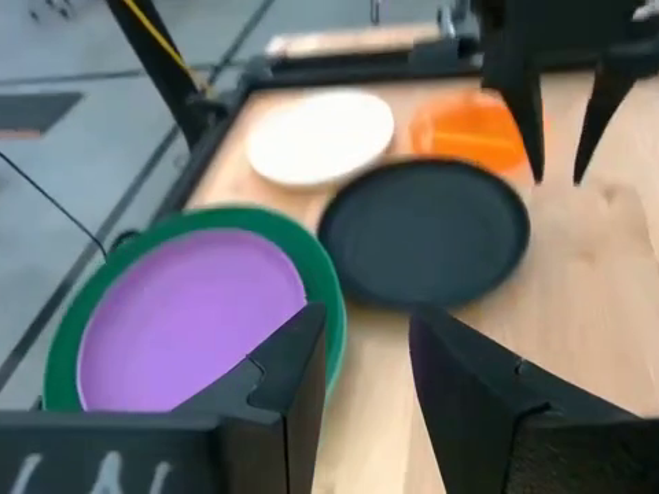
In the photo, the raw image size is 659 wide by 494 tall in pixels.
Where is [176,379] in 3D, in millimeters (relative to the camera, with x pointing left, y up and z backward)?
(124, -107, -358)

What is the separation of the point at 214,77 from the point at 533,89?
2.826 metres

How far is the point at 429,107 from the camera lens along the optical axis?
579 millimetres

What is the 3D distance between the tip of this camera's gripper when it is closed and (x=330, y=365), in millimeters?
228

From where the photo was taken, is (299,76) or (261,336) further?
(299,76)

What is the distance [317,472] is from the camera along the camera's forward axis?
1.048ft

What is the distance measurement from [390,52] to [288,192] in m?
0.309

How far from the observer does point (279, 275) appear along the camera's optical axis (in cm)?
39.1

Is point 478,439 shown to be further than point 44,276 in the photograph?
No

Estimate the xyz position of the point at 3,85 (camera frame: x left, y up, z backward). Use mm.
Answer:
(2495, 1234, -3370)

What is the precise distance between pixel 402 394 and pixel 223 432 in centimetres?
33.3

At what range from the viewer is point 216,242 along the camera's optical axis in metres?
0.425

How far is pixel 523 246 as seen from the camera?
1.260 feet

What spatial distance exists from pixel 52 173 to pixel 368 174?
248.4 centimetres

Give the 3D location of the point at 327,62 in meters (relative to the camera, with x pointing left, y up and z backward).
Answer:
(0.003, 0.291, -0.701)

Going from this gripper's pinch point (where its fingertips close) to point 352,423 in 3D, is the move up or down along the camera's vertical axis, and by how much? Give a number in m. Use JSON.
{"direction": "down", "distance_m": 0.114}

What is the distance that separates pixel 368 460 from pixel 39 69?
4.185 meters

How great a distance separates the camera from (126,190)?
7.076 ft

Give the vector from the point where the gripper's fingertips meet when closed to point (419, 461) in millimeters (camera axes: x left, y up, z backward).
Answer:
(-53, -132, -201)

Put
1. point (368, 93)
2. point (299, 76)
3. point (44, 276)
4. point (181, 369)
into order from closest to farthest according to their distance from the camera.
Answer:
point (181, 369) → point (368, 93) → point (299, 76) → point (44, 276)

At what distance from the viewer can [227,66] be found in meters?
2.859

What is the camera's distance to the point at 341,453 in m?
0.325

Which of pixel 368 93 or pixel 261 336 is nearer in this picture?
pixel 261 336

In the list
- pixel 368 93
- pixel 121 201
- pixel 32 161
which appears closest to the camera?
pixel 368 93

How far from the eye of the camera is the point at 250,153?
57.8cm

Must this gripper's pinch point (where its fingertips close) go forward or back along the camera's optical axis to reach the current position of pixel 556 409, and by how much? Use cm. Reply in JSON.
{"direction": "back", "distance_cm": 5.1}

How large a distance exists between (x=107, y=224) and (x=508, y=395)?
2205 mm
